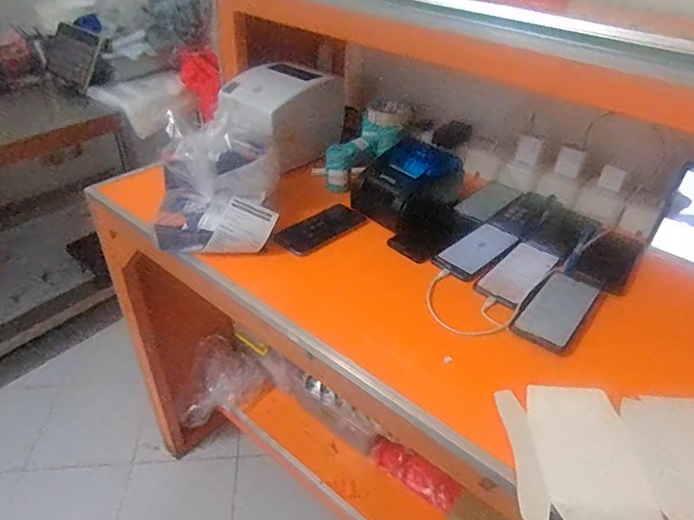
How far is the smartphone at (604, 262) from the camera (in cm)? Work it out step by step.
Opposite edges: (570, 261), (626, 287)
Physical size across the line of sight: about 10.0 cm
Size in the image = sqrt((626 - 570)^2 + (287 - 261)^2) = 62 px
Focal length: about 510 px
Depth = focal length * physical size / size in the image = 510 * 10.0 / 62 = 82.3 cm
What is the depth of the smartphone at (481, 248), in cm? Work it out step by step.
Opposite edges: (448, 272), (506, 231)
Physical size across the line of sight: about 11.7 cm
Size in the image = sqrt((506 - 448)^2 + (272 - 231)^2) = 71 px
Depth = focal length * physical size / size in the image = 510 * 11.7 / 71 = 84.0 cm
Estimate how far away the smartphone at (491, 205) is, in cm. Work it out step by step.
Opposite edges: (455, 210), (521, 193)
Physical size across the line of sight: about 13.1 cm
Size in the image = sqrt((521 - 455)^2 + (210 - 193)^2) = 68 px
Depth = focal length * physical size / size in the image = 510 * 13.1 / 68 = 98.2 cm
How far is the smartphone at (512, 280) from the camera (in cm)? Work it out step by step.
Opposite edges: (543, 248), (495, 300)
Physical size across the line of sight: about 11.0 cm
Size in the image = sqrt((543 - 495)^2 + (300 - 248)^2) = 71 px
Depth = focal length * physical size / size in the image = 510 * 11.0 / 71 = 79.0 cm
